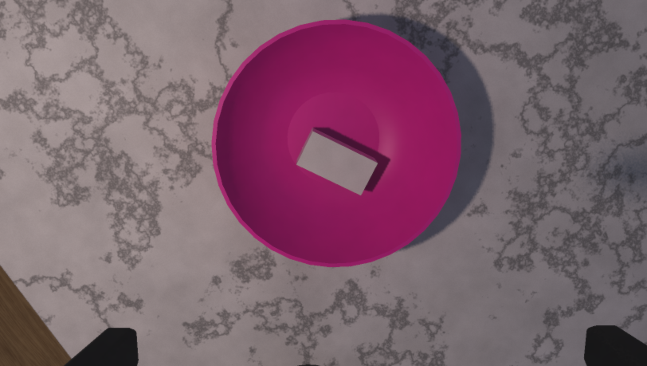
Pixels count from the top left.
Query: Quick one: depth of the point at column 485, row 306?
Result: The distance from the camera to the point at column 485, row 306 is 489 mm.
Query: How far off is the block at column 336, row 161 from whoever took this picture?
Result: The distance from the camera to the block at column 336, row 161 comes out to 426 mm.
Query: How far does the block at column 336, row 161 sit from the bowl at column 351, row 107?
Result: The segment joining the bowl at column 351, row 107 and the block at column 336, row 161 has a length of 49 mm.
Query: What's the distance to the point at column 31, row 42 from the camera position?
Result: Relative to the camera, the point at column 31, row 42 sits at a depth of 427 mm.
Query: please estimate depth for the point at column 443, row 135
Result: The distance from the camera to the point at column 443, row 135 is 410 mm.
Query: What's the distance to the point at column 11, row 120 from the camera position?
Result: Judging by eye, the point at column 11, row 120 is 440 mm from the camera.
